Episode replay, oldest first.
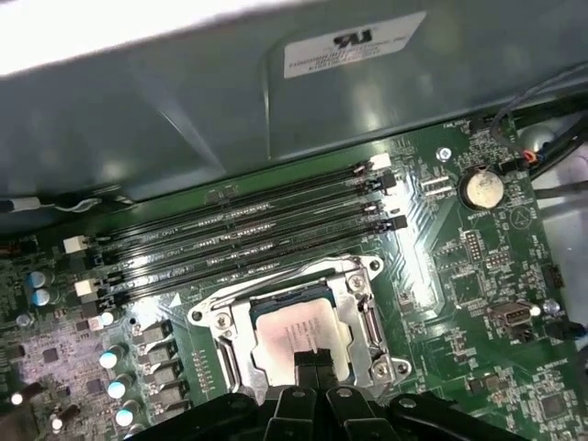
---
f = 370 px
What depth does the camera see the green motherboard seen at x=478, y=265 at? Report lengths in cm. 19.3 cm
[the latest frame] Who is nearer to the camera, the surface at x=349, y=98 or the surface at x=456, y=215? the surface at x=349, y=98
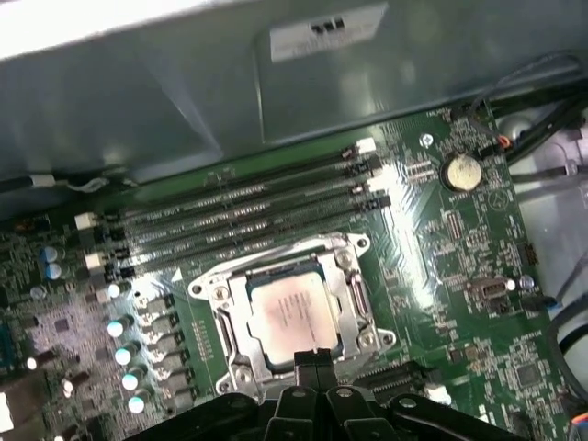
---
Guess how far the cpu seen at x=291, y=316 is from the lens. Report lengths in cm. 19.4 cm
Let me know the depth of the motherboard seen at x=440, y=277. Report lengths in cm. 20.7 cm
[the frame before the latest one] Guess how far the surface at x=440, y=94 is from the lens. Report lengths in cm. 14.2 cm
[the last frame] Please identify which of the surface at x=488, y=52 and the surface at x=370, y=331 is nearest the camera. the surface at x=488, y=52
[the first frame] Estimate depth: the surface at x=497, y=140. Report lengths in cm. 18.3 cm
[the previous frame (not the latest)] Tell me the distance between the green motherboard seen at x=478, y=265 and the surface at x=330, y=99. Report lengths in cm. 13.6 cm
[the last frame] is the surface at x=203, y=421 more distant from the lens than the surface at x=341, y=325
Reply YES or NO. NO
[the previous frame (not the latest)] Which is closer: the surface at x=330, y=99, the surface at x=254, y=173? the surface at x=330, y=99
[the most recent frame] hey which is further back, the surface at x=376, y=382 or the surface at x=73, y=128 the surface at x=376, y=382
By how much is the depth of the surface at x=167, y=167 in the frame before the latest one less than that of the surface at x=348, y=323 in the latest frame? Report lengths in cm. 5.6 cm
